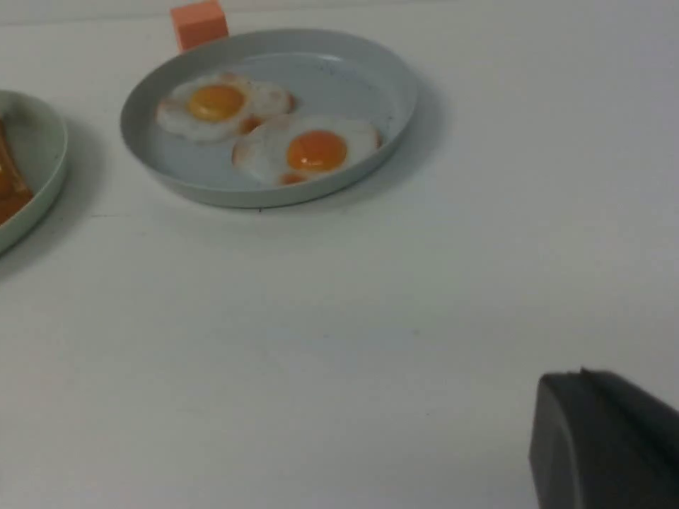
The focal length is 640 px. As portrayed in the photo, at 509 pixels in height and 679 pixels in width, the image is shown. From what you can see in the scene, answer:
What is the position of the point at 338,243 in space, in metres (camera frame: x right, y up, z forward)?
(-0.001, 0.006, 0.342)

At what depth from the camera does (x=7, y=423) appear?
274 mm

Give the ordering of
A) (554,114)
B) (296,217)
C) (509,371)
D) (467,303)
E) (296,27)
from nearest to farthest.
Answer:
(509,371) → (467,303) → (296,217) → (554,114) → (296,27)

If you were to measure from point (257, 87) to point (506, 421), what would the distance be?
28.6 centimetres

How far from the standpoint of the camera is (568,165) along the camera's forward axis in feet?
1.239

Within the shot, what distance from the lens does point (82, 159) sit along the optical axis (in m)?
0.413

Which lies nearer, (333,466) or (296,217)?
(333,466)

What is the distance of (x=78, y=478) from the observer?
253 mm

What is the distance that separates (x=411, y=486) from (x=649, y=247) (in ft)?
0.584

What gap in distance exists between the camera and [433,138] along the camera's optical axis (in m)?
0.405

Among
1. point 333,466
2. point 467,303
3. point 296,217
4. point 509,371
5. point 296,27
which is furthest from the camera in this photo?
point 296,27

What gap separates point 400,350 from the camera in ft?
0.951

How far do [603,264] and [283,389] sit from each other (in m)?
0.169

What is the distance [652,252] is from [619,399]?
0.254 meters

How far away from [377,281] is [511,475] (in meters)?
0.114

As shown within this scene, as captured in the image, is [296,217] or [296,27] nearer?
[296,217]

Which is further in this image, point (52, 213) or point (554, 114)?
point (554, 114)

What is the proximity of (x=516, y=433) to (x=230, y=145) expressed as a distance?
0.248m

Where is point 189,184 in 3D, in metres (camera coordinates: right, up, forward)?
(-0.084, 0.039, 0.357)

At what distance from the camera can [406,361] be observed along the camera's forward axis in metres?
0.285

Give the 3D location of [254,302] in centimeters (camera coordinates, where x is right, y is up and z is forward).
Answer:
(-4.2, -2.4, 31.6)

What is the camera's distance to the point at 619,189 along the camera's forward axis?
14.18 inches

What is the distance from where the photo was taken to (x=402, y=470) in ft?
0.815
